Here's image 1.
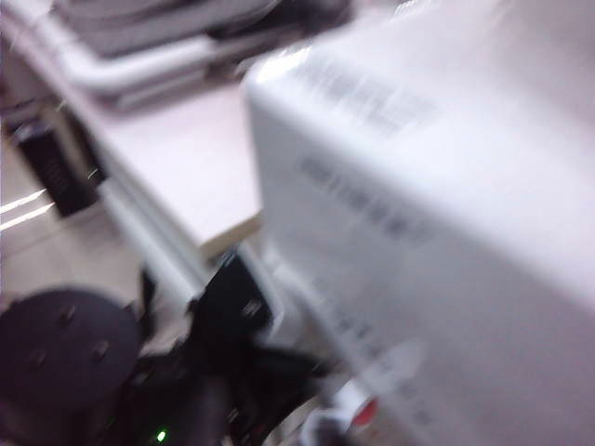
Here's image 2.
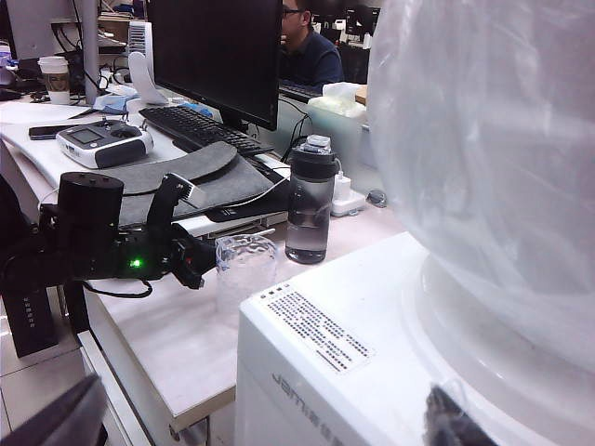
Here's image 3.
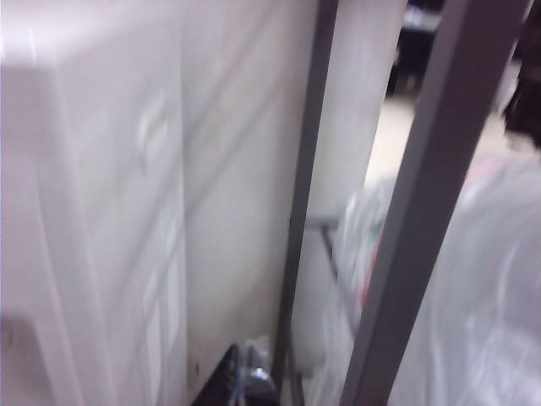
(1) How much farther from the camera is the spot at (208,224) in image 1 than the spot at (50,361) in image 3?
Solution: 16.4 cm
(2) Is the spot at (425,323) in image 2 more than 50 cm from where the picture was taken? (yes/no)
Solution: No
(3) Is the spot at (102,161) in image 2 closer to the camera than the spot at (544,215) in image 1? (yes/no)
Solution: No
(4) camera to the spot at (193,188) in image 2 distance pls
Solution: ~48.5 cm
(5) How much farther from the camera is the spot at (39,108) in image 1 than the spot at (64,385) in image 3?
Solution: 116.9 cm
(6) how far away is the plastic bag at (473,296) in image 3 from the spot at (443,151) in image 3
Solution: ~9.7 cm
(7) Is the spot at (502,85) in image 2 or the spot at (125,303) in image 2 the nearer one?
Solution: The spot at (502,85) in image 2
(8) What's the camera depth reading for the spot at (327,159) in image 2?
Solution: ~61.8 cm
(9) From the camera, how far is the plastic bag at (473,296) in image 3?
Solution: ~20.2 cm
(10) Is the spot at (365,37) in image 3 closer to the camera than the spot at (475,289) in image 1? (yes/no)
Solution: No
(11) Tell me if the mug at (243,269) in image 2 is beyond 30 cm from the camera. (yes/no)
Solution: Yes
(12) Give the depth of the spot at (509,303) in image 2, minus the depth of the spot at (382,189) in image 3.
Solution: -25.3 cm
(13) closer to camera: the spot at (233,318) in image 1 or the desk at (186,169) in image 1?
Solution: The spot at (233,318) in image 1
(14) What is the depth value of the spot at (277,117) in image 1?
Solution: ~17.7 cm
